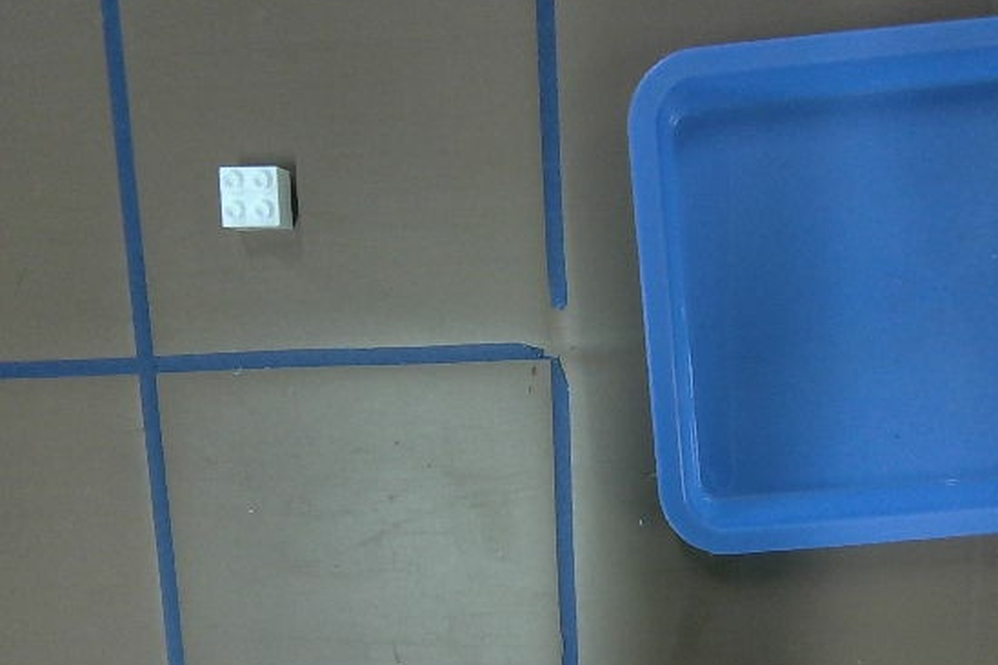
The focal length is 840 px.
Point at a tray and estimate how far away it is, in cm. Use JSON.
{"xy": [902, 222], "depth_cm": 46.2}
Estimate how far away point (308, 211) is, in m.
0.47
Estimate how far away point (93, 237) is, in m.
0.48
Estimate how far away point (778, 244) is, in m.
0.47
